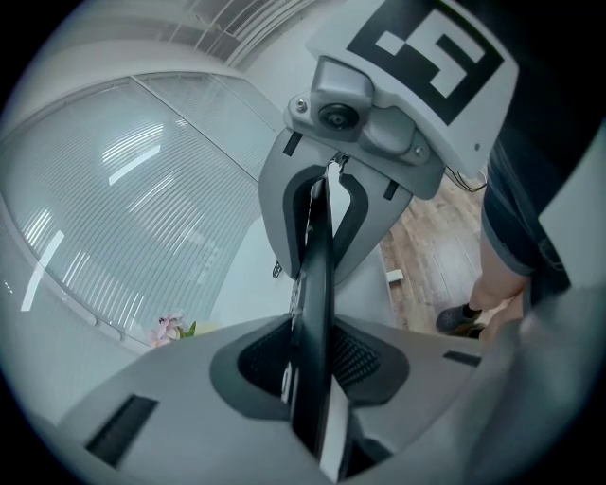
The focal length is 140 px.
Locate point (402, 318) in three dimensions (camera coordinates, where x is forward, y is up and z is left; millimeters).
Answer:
(620, -404, -536)

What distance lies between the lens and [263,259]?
0.446m

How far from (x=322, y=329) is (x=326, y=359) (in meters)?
0.015

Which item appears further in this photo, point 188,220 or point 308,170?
point 188,220

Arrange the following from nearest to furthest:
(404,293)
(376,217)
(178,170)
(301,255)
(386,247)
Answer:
(376,217)
(301,255)
(178,170)
(404,293)
(386,247)

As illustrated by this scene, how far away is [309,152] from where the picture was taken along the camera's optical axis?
94mm

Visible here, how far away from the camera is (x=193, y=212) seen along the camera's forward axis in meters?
0.535

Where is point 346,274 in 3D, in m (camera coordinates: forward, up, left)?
(0.122, -0.027, -0.038)

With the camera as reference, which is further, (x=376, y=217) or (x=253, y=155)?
(x=253, y=155)

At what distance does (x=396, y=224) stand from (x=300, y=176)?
113.6 centimetres

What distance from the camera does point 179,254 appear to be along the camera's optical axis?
45.3 cm

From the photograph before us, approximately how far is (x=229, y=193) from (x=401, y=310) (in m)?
1.141

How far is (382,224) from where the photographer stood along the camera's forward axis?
10.4 centimetres

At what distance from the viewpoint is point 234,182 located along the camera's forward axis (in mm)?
751

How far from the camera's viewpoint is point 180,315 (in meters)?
0.245

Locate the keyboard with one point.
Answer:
(313, 314)

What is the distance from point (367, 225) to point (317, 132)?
7.8cm

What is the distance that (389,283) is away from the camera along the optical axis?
782 mm
